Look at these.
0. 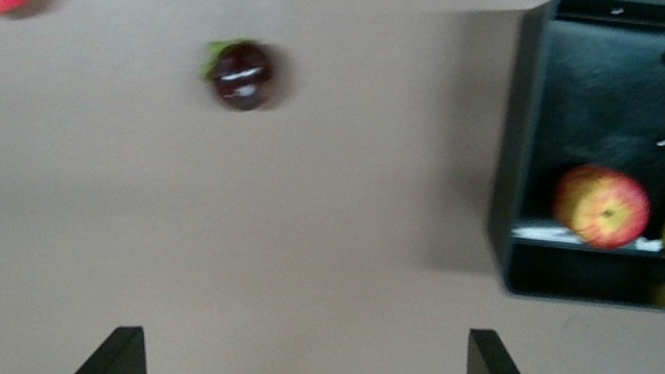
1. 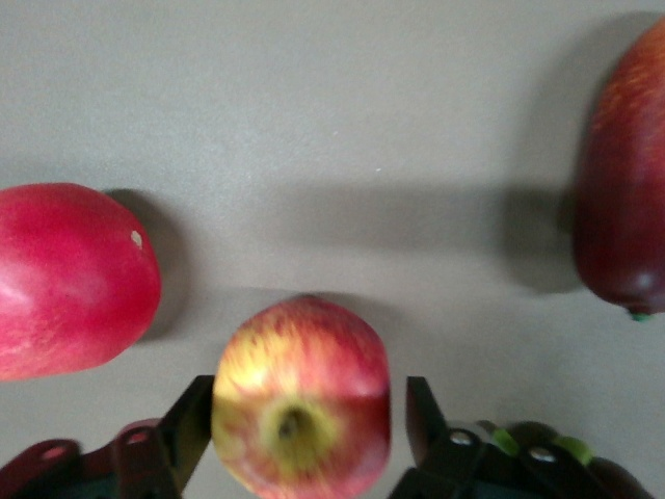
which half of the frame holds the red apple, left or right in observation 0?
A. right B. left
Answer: A
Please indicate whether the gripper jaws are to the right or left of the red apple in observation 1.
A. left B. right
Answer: B
